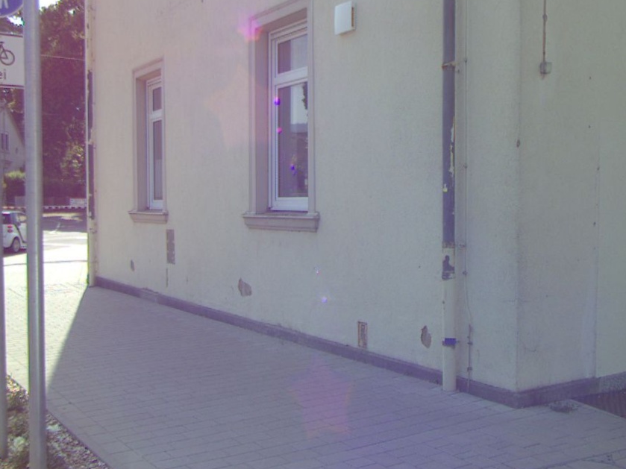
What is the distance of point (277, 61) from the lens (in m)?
9.05

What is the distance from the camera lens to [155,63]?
11409mm

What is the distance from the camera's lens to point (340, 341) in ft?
24.5

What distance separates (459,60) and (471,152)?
736 mm

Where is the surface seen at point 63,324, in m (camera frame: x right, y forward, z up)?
(-3.31, 9.71, -1.15)

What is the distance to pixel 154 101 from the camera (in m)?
12.6

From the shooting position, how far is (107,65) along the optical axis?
43.7 feet

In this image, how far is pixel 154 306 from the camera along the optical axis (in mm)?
10819

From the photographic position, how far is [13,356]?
759cm

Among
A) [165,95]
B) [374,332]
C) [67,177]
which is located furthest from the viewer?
[67,177]

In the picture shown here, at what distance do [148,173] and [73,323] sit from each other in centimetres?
370

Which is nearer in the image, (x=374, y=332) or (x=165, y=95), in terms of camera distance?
(x=374, y=332)

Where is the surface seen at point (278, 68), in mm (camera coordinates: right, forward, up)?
(-434, 9087, 1976)

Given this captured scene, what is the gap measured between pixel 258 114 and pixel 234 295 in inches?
88.3

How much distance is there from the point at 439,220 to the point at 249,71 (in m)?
3.84

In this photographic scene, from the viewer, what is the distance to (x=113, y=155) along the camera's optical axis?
13.2 m

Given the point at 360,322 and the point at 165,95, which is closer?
the point at 360,322

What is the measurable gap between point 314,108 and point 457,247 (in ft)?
8.10

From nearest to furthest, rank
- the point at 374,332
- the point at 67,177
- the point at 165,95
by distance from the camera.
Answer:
the point at 374,332 → the point at 165,95 → the point at 67,177

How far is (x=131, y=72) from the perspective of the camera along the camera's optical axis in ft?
40.4

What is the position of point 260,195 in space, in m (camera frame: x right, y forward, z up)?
(-0.65, 9.03, 0.46)

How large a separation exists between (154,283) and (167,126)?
2465 mm
